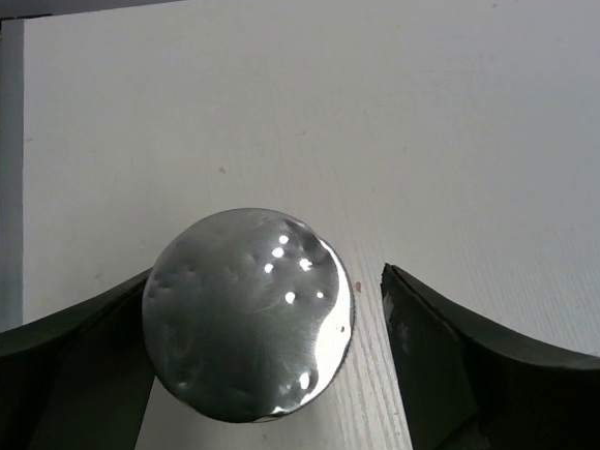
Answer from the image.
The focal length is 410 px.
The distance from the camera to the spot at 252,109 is 296 mm.
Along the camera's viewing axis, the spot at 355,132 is 293 mm out.
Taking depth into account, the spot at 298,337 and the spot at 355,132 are 221 mm apart.
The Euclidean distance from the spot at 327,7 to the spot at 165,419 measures 321 mm.
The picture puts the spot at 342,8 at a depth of 329 mm.
